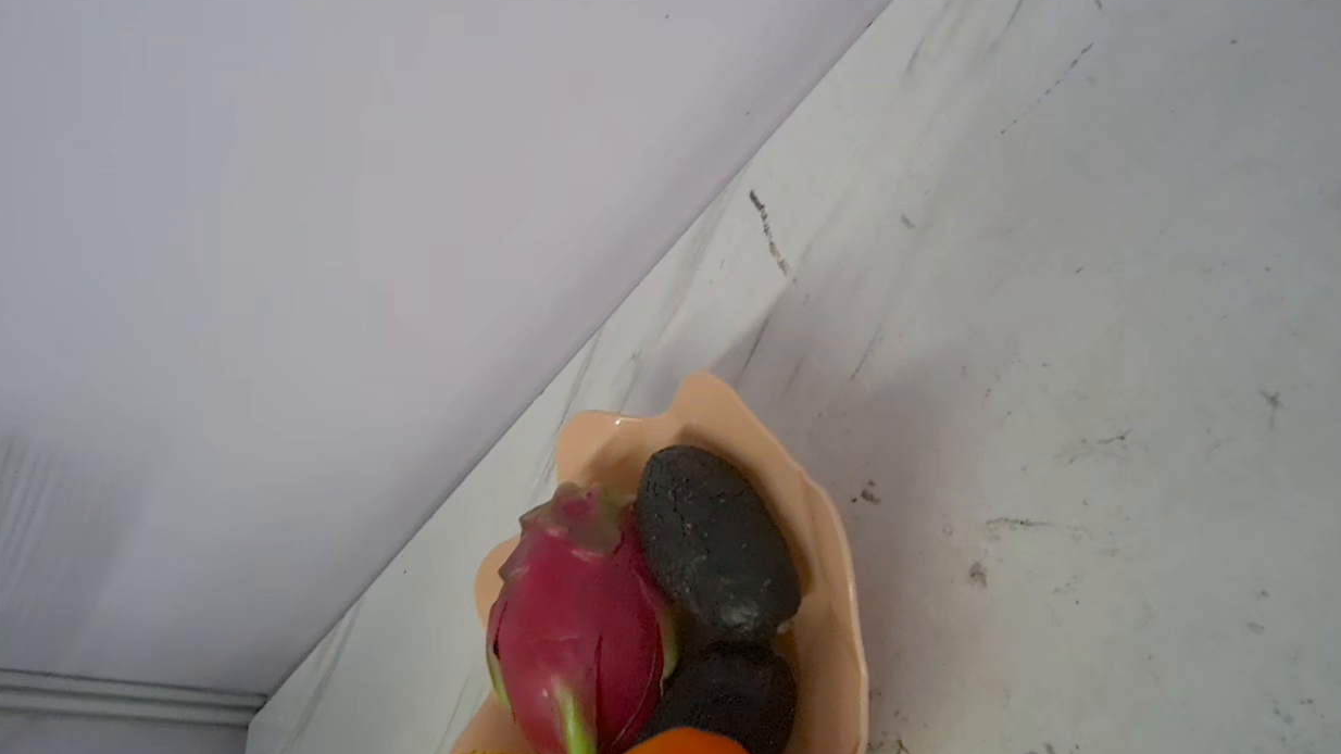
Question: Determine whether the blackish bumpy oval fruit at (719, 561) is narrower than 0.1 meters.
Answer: yes

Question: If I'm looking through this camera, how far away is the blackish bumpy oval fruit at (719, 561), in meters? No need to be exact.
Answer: ~0.28 meters

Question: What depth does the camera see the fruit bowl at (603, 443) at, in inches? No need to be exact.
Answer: ~15 inches

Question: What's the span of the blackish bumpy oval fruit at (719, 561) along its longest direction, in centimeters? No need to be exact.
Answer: ~9 centimeters

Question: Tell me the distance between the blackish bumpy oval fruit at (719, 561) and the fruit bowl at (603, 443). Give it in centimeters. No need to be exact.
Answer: ~11 centimeters

